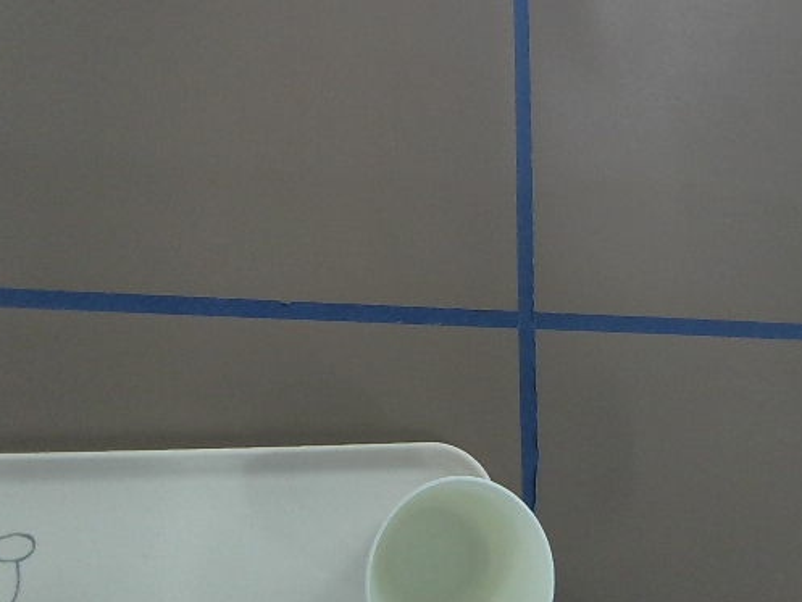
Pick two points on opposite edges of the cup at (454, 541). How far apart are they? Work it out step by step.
Physical size ≈ 8.7 cm
Opposite edges: (375, 541), (547, 541)
Size in the image = 547 − 375 = 172 px
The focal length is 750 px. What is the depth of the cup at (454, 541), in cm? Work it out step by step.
Distance = focal length × physical size ÷ size in the image = 750 × 8.7 ÷ 172 = 37.9 cm
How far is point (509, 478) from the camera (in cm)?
39.5
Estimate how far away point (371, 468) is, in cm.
38.2
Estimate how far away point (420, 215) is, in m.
0.432
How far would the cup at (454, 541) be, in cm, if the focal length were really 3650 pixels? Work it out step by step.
Distance = focal length × physical size ÷ size in the image = 3650 × 8.7 ÷ 172 = 184.6 cm
